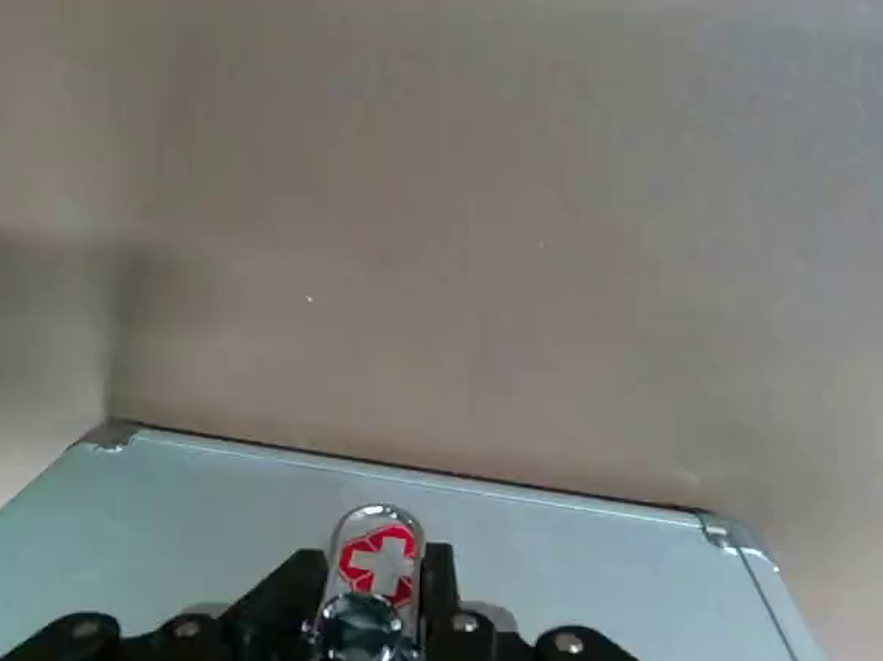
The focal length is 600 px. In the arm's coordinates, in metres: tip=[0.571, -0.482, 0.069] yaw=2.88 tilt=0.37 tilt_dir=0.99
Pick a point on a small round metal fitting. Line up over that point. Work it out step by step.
Small round metal fitting: pixel (361, 632)
Where the gripper would land: (372, 574)
Gap right in the picture ≈ 0.003 m
Gap up in the picture ≈ 0.009 m, after correcting for the viewing angle (in raw pixels, the point is below the landing spot)
Picture right, in the arm's axes = (cos(yaw), sin(yaw)) = (cos(2.88), sin(2.88)) = (-0.966, 0.259)
Picture up, in the arm's axes = (-sin(yaw), cos(yaw)) = (-0.259, -0.966)
Move = gap right × picture right + gap up × picture up = 0.003 × (-0.966, 0.259) + 0.009 × (-0.259, -0.966) = (-0.005, -0.008) m
Target = tip + move = (0.571, -0.482) + (-0.005, -0.008) = (0.566, -0.490) m
Distance to move = √((-0.005)² + (-0.008)²) = 0.009 m
Lined up before the move (within 0.02 m)? 0.009 < 0.02, so yes
